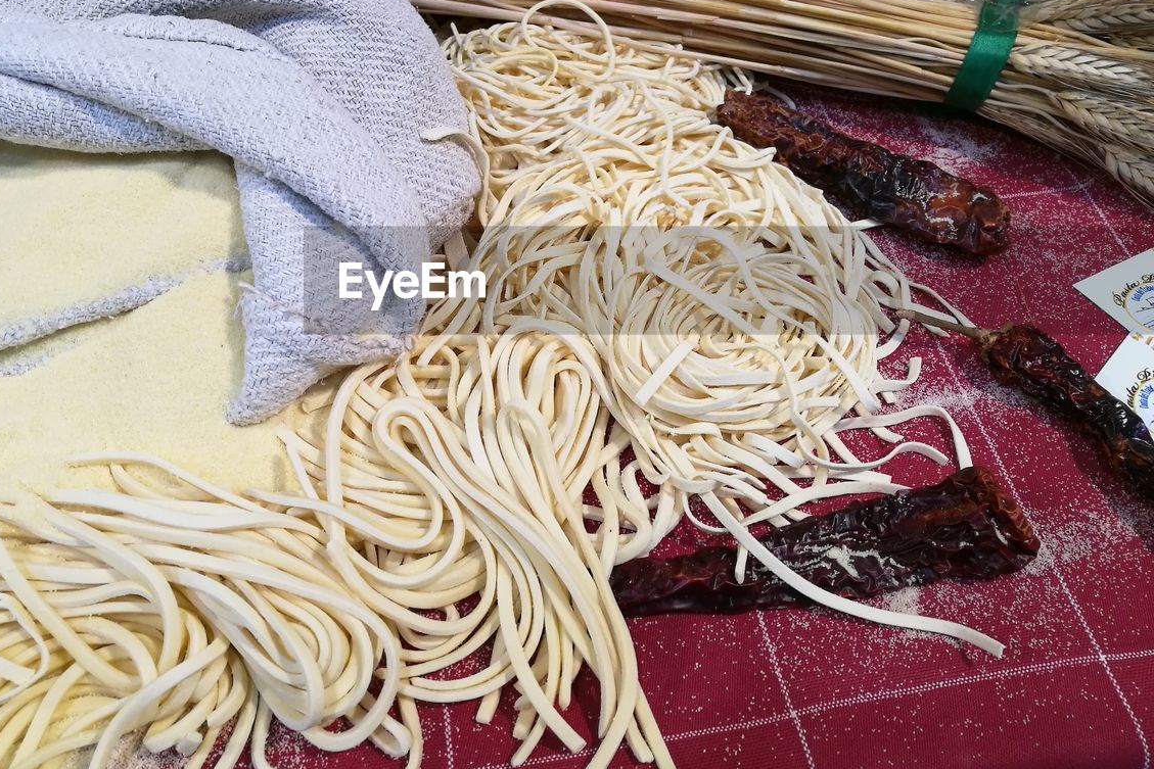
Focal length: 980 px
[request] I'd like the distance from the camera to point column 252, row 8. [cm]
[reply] 30.2
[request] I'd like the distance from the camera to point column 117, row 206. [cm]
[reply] 28.8
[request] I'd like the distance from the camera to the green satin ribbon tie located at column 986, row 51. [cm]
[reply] 36.2
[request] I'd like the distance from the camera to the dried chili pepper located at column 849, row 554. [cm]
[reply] 28.0
